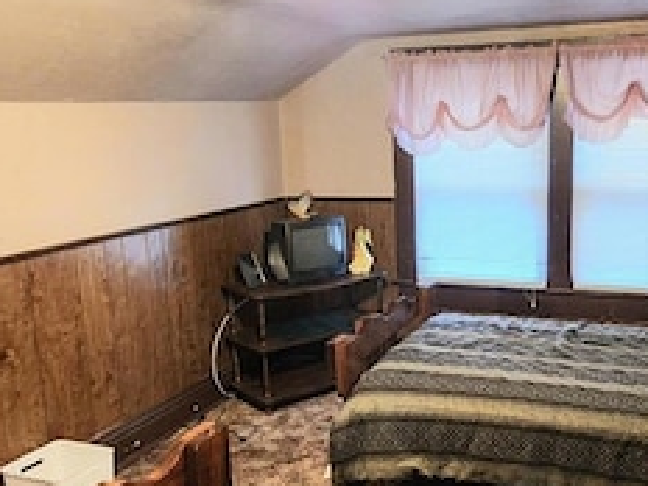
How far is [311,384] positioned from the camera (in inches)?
159

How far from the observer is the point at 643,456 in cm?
210

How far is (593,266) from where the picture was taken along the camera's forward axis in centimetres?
380

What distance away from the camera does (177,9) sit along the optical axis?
9.28 ft

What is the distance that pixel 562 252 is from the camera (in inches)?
152

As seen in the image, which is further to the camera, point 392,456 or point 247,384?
point 247,384

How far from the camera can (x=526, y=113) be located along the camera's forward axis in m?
3.75

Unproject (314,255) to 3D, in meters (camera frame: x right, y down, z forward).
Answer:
(-0.03, 0.07, 4.01)

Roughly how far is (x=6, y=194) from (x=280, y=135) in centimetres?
189

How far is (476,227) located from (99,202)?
1.96 meters

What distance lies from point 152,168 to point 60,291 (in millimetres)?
757

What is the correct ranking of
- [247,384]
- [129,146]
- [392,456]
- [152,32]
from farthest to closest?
[247,384]
[129,146]
[152,32]
[392,456]

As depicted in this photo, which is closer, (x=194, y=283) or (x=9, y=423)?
(x=9, y=423)

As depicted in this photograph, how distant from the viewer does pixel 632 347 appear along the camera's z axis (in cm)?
276

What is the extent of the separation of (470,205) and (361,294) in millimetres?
858

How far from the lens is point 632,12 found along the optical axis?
3271 millimetres

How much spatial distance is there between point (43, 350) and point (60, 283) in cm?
28

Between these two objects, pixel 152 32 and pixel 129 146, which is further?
pixel 129 146

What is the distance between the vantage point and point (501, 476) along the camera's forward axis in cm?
229

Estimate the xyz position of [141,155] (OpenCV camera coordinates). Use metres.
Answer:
(-0.81, -0.40, 3.56)

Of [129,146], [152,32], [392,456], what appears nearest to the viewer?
[392,456]

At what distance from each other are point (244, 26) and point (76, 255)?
119 centimetres

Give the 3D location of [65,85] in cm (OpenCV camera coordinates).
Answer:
(-96, -60, 303)
